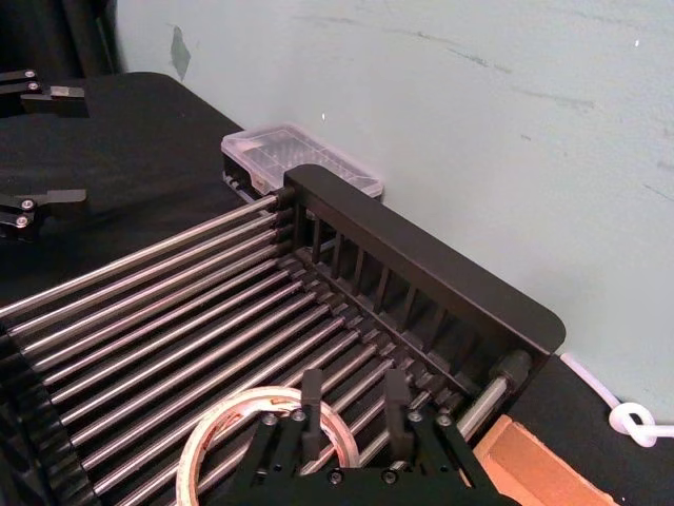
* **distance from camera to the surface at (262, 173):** 0.386 m
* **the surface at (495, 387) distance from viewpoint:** 0.197 m
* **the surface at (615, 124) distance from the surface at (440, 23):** 0.134 m
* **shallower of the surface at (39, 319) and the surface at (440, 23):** the surface at (39, 319)
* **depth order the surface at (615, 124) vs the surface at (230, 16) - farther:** the surface at (230, 16)
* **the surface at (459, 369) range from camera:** 0.267 m
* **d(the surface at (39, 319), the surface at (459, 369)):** 0.251 m
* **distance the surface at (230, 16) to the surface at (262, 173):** 0.239 m
